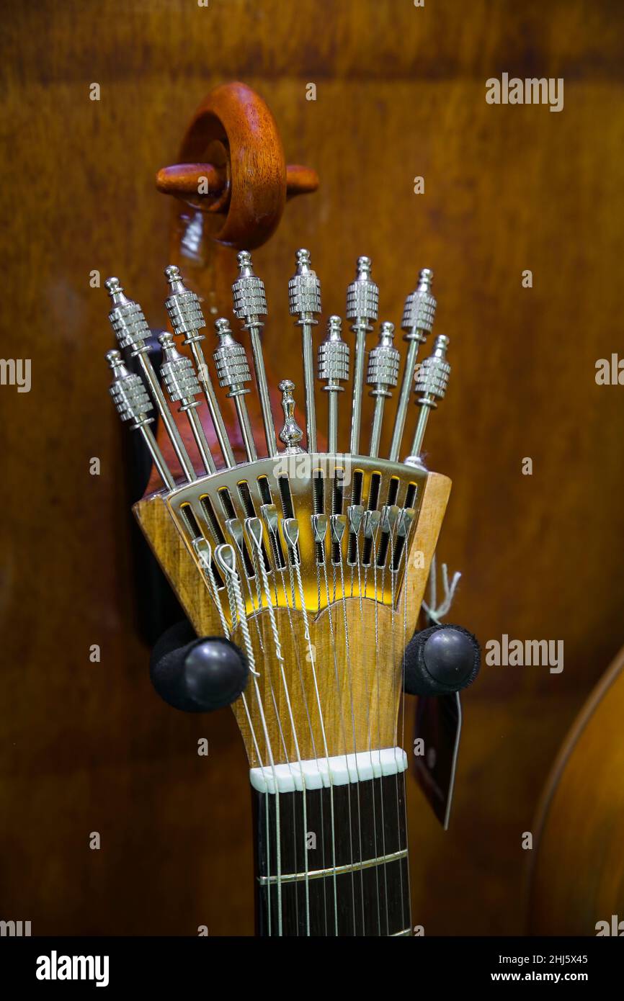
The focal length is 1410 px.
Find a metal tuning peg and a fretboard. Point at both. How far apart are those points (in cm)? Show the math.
Metal tuning peg: pixel (253, 325), depth ~ 46.3 cm
Fretboard: pixel (333, 860), depth ~ 45.3 cm
Difference in the image plane ~ 17.6 cm
Depth difference = 46.3 - 45.3 = 1.0 cm
Distance = sqrt(difference in the image plane**2 + depth difference**2) = sqrt(17.6**2 + 1.0**2) = 17.6 cm
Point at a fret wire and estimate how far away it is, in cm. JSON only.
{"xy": [331, 870], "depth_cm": 45.3}
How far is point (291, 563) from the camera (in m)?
0.461
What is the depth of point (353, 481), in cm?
46.7
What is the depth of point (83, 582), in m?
0.574
